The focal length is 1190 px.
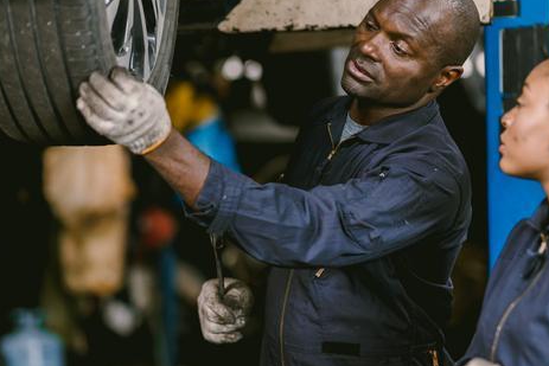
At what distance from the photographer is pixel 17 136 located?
260cm

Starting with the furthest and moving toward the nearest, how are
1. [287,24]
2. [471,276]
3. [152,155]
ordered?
[471,276]
[287,24]
[152,155]

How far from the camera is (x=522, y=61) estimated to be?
10.4 ft

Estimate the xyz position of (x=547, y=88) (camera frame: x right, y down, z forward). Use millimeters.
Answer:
(493, -172, 2139)

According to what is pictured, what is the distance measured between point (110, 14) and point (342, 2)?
78cm

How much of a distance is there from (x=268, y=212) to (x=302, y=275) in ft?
1.42

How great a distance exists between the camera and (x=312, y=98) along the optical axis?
5.79 metres

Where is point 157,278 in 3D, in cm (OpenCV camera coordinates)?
(-65, 53, 665)

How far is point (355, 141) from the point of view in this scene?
2811 mm

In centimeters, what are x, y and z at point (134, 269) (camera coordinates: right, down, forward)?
(-77, 48, 662)

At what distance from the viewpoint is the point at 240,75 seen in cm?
635

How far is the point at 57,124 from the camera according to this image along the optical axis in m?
2.49

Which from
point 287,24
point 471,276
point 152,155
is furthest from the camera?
point 471,276

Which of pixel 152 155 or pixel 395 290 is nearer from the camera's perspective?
pixel 152 155

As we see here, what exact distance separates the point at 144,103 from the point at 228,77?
4.13 m

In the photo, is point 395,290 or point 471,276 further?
point 471,276

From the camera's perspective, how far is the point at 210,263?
6.80 metres

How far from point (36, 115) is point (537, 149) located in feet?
3.38

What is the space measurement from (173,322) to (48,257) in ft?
2.53

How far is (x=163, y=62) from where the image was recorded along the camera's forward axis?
9.40 ft

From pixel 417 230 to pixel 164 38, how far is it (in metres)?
0.78

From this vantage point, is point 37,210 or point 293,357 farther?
point 37,210

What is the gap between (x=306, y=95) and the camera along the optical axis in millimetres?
5784
